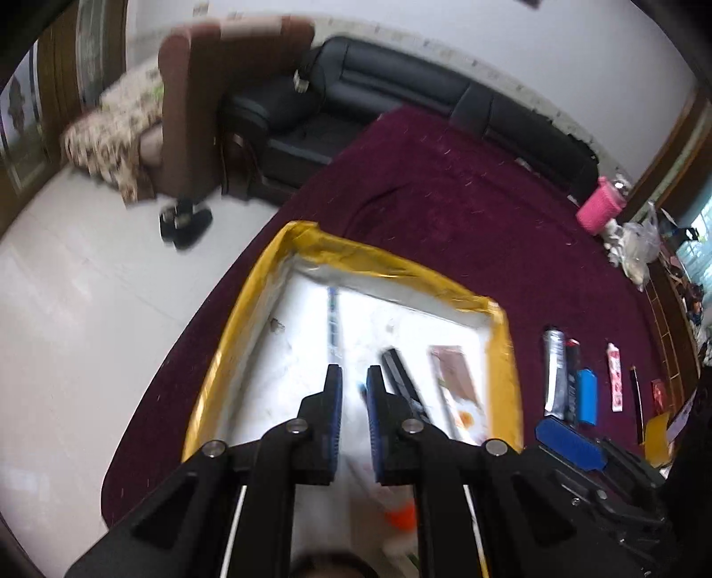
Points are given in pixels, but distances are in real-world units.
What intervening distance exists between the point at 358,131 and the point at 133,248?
48.36 inches

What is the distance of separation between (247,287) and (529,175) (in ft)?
2.290

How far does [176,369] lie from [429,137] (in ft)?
1.754

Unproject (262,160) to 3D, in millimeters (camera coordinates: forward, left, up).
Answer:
(1034, 396, 610)

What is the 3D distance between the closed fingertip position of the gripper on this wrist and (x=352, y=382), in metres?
0.044

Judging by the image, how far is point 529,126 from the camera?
102.3cm

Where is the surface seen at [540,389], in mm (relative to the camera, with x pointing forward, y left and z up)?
(216, -185, -88)

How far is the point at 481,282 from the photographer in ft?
0.882

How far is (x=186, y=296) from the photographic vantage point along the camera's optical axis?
944 mm

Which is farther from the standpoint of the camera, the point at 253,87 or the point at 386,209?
the point at 253,87

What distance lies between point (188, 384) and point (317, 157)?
3.381 feet

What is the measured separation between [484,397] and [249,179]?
1.301 meters

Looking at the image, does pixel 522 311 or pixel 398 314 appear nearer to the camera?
pixel 398 314

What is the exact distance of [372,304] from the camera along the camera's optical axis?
205 millimetres

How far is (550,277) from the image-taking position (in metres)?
0.319

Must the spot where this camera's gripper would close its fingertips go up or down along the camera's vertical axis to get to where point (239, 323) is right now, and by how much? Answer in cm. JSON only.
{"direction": "up", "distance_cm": 2.3}

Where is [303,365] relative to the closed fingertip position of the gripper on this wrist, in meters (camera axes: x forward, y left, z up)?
(0.037, 0.032, -0.006)

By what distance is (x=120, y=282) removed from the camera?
0.880 m

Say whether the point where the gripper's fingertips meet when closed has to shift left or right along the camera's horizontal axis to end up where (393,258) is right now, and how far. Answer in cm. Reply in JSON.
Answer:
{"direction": "right", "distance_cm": 2.7}

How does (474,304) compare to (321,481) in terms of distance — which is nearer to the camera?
(321,481)

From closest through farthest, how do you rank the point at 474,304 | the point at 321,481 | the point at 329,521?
the point at 321,481 < the point at 329,521 < the point at 474,304

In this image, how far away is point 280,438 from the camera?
7.0 cm

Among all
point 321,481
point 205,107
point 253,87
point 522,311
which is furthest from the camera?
point 253,87

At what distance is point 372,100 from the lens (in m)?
1.101

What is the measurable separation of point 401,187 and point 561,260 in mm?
297

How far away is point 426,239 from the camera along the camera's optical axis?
279 mm

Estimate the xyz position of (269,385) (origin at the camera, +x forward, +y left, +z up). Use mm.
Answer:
(154, 51, -51)
